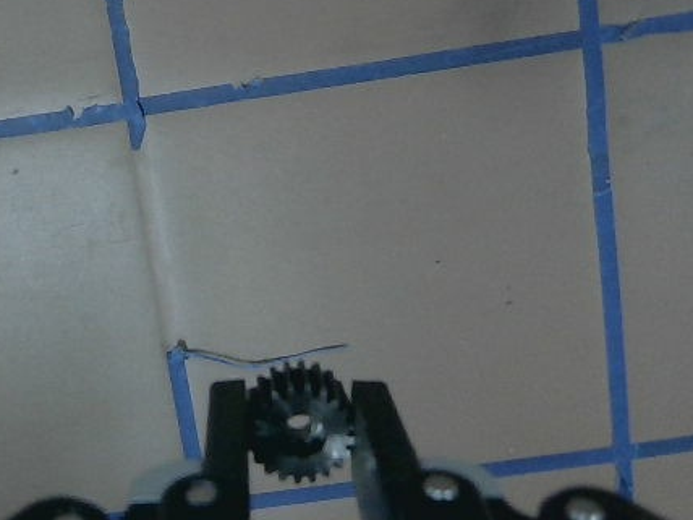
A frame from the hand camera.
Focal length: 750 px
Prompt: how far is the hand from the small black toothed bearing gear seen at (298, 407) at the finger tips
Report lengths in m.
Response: 0.015 meters

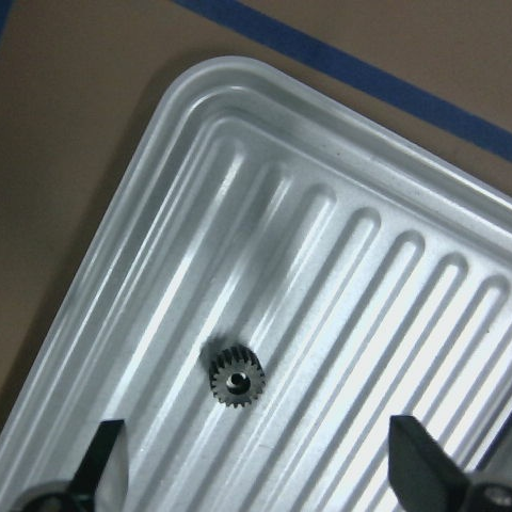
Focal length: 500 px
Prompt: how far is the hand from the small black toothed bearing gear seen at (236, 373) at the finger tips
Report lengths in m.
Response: 0.035 meters

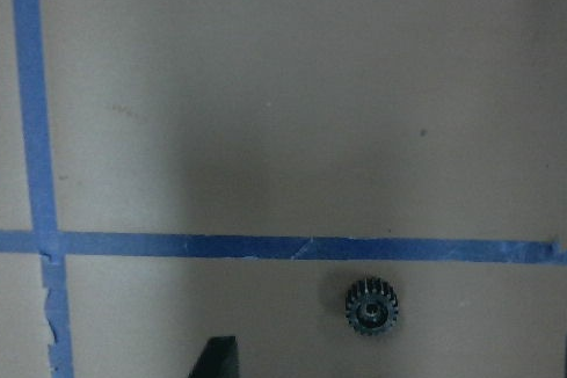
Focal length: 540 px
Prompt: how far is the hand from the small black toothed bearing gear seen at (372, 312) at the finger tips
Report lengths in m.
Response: 0.065 meters

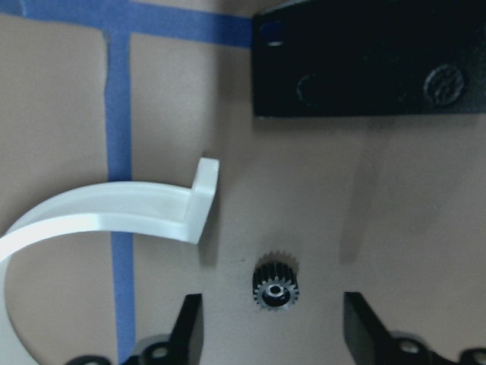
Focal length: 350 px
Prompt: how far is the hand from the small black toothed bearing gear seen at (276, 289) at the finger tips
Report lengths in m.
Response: 0.010 meters

